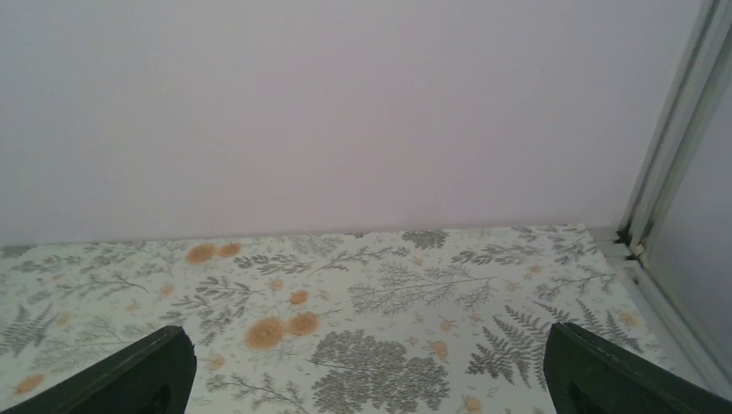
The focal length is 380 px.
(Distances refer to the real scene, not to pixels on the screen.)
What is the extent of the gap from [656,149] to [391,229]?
1.037 ft

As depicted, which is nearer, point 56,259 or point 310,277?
point 310,277

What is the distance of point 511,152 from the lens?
1.426 feet

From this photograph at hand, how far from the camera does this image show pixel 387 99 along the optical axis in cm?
40.4

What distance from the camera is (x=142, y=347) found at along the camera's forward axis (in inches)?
3.10

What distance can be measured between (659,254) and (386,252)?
320 millimetres

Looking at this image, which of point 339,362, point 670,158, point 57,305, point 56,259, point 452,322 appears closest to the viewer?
point 339,362

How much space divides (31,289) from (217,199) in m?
0.27

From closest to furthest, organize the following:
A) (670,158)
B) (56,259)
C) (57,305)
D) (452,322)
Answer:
1. (452,322)
2. (670,158)
3. (57,305)
4. (56,259)

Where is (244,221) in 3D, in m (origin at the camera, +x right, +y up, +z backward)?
(-0.166, -0.020, -0.518)

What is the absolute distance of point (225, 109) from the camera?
16.60 inches

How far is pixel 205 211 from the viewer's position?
51.2 cm

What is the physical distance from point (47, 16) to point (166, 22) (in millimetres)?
119

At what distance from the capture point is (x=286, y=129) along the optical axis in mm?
433

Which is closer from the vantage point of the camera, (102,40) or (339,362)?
(339,362)

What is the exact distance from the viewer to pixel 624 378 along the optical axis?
2.64 inches

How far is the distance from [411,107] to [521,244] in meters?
0.21

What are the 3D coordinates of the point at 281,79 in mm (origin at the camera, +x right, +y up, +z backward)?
(-89, 134, -398)

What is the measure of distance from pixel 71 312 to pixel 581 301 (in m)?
0.57

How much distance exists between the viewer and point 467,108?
15.98 inches

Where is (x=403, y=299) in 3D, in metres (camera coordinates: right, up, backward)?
(0.040, -0.100, -0.409)

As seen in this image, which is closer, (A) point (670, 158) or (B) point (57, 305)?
(A) point (670, 158)

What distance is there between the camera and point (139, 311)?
1.423 ft
